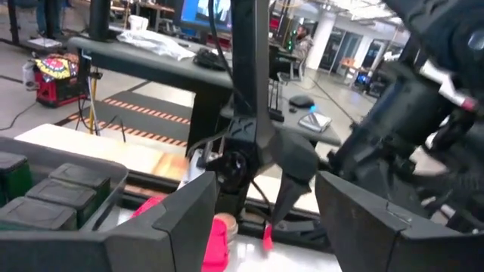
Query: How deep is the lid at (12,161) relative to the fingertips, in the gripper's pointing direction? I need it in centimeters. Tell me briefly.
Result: The along-axis distance from the fingertips to the lid at (12,161) works out to 14.7 centimeters.
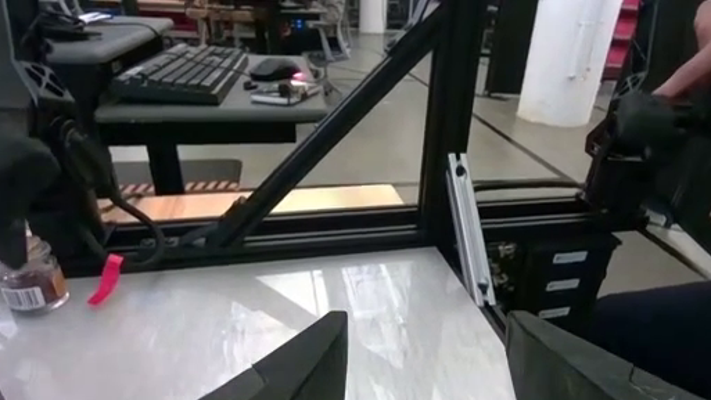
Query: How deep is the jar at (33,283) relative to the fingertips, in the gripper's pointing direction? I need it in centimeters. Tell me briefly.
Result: The along-axis distance from the fingertips to the jar at (33,283) works out to 22.1 centimeters.
